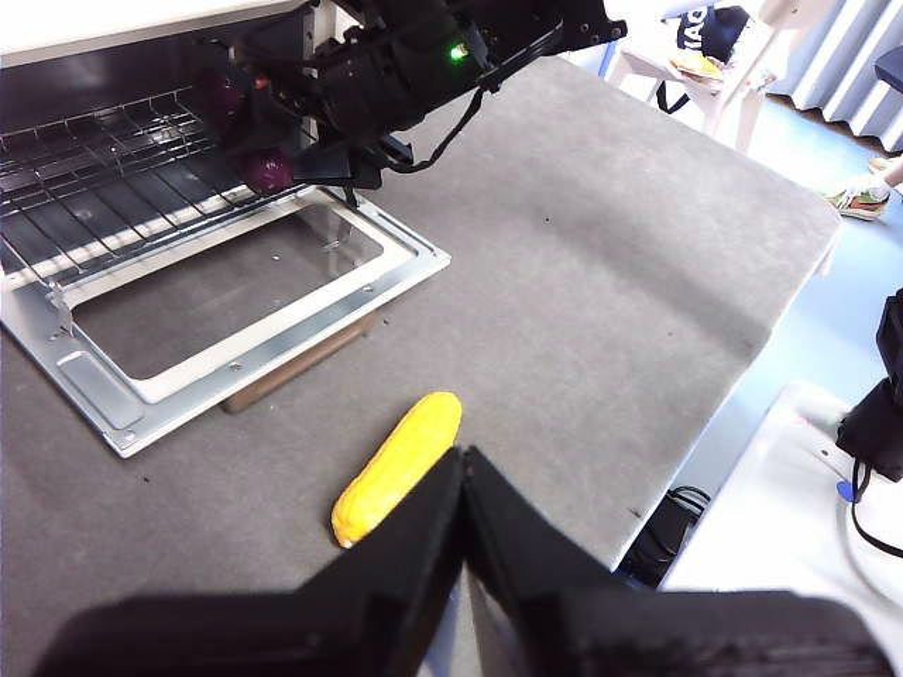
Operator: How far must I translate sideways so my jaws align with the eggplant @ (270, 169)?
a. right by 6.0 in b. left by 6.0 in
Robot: b.
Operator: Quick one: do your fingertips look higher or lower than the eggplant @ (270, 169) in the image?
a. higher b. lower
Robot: b.
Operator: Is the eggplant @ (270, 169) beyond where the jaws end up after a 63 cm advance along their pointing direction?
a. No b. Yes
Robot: a.
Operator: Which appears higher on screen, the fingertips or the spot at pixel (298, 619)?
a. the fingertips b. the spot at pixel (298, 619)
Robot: a.
